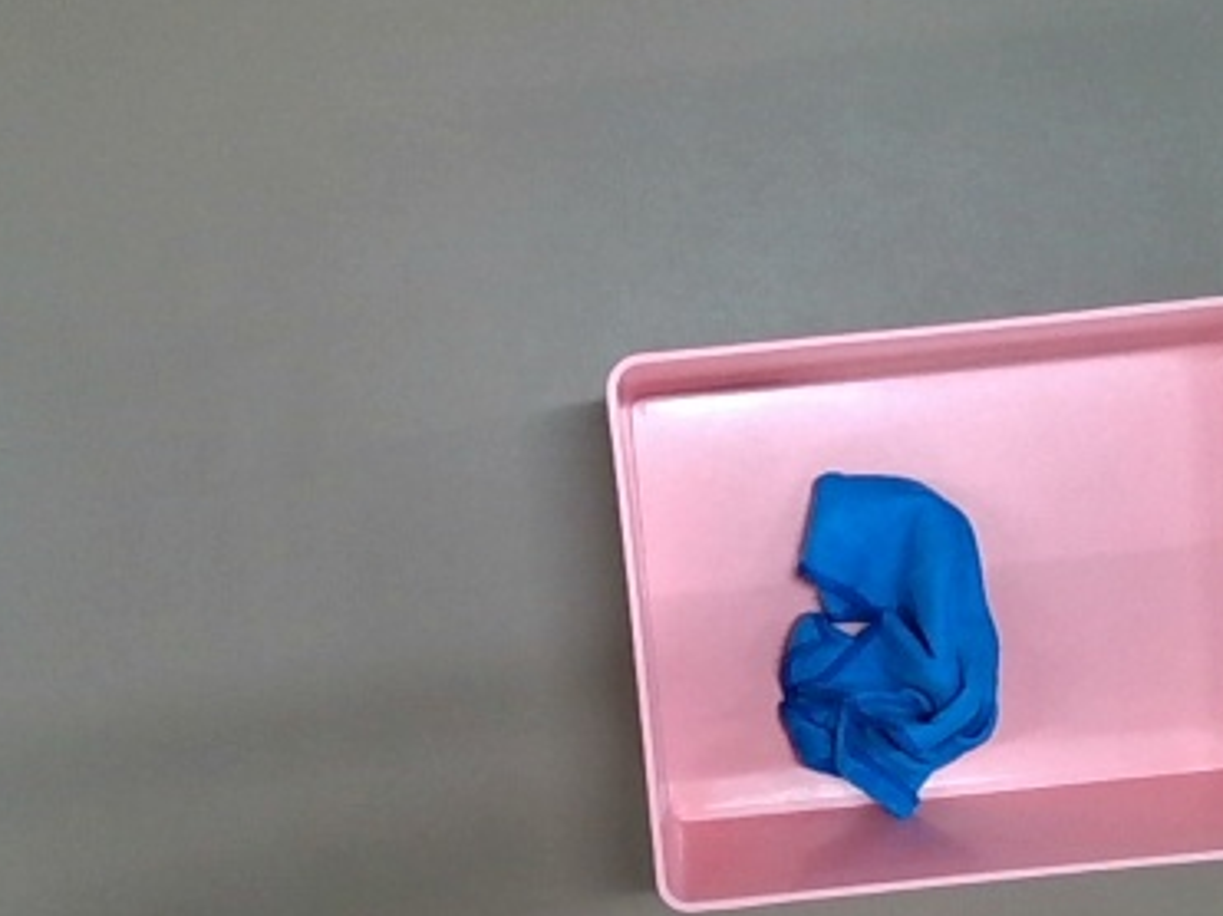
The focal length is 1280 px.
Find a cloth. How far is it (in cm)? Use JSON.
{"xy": [891, 670], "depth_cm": 62.3}
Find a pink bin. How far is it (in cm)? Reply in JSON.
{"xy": [1162, 466], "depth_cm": 62.6}
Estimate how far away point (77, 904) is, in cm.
66.7
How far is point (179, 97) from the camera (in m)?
0.612
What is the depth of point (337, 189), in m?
0.616
